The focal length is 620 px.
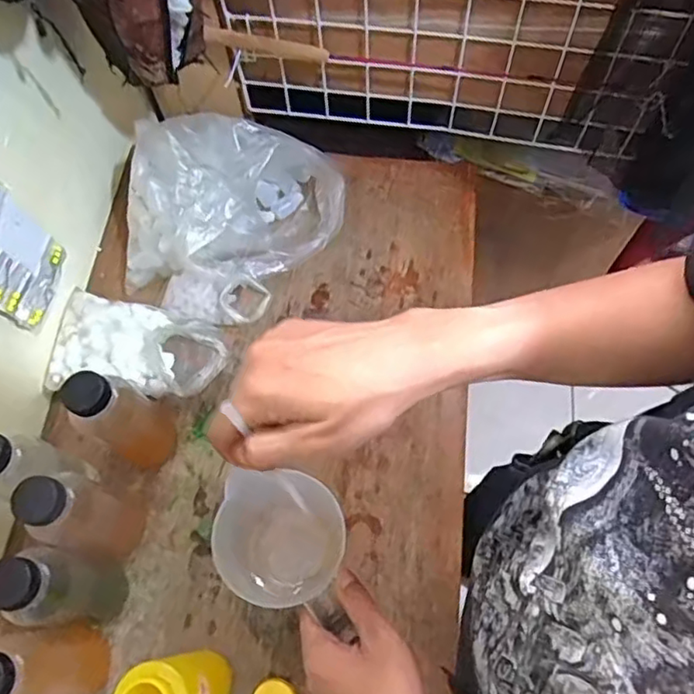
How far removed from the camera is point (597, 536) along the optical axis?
31.5cm

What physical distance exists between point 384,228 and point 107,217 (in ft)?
1.223

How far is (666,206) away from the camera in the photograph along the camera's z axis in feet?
2.628

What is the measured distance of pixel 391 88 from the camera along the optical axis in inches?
32.89

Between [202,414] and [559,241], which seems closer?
[202,414]

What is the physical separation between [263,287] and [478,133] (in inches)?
15.00

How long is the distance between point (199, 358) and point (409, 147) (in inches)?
18.82

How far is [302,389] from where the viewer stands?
33.4 centimetres

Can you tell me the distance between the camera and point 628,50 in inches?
28.02

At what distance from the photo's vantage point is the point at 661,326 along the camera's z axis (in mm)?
382

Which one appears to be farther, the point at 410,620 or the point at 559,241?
the point at 559,241

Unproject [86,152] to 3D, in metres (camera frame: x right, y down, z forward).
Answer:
(-0.329, -0.245, 0.783)

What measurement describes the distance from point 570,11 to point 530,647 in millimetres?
660

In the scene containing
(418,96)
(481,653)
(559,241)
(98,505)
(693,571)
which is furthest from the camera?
(559,241)

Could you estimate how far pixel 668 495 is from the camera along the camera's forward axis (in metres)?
0.295

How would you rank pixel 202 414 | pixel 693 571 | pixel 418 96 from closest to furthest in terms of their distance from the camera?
pixel 693 571 < pixel 202 414 < pixel 418 96

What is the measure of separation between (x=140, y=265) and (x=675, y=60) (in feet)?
2.207

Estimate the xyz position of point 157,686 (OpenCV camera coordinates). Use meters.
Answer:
(-0.144, 0.259, 0.473)

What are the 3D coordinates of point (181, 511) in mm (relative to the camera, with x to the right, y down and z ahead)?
(-185, 183, 693)

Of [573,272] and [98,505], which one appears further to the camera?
[573,272]

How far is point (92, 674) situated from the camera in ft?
1.969

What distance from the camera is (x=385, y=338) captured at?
0.354m

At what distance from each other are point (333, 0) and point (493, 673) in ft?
2.335
